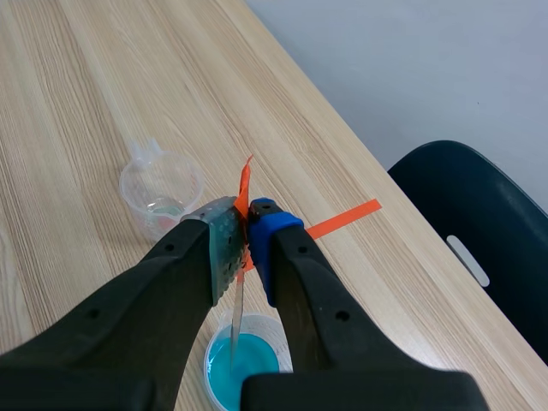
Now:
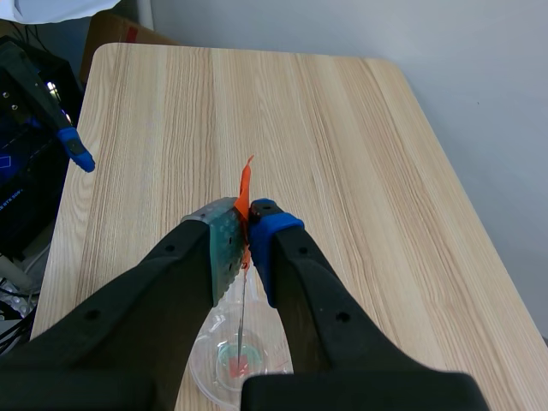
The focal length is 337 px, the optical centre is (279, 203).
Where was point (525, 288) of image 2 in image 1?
[384, 164]
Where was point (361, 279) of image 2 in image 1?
[244, 147]
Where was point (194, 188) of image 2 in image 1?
[84, 111]
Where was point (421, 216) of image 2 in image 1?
[279, 98]
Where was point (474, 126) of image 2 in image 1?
[309, 33]
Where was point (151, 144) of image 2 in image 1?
[27, 83]
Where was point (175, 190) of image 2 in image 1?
[67, 115]
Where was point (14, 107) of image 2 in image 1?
out of view
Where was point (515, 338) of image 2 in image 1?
[358, 161]
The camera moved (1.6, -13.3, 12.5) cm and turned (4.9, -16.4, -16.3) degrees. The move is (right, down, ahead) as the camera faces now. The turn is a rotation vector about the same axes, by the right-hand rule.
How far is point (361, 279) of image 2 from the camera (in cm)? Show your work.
Same point in image 1: (244, 147)
Lens distortion: small
Without the rotation = (244, 147) rotated by (-4.9, 16.4, 16.3) degrees = (353, 182)
Shift in y = 182 - 279 = -97 px
Pixels from centre = 182 - 203 = -21 px
Depth = (focal length × move down - pixels from centre × move ahead) / shift = (337 × (-13.3) - (-21) × 12.5) / (-97) = (-4482.1 - (-262.5)) / (-97) = -4219.6 / (-97) = 43.5 cm
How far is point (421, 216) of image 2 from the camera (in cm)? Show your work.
Same point in image 1: (279, 98)
Lens distortion: small
Without the rotation = (279, 98) rotated by (-4.9, 16.4, 16.3) degrees = (403, 142)
Shift in y = 142 - 216 = -74 px
Pixels from centre = 142 - 203 = -61 px
Depth = (focal length × move down - pixels from centre × move ahead) / shift = (337 × (-13.3) - (-61) × 12.5) / (-74) = (-4482.1 - (-762.5)) / (-74) = -3719.6 / (-74) = 50.3 cm
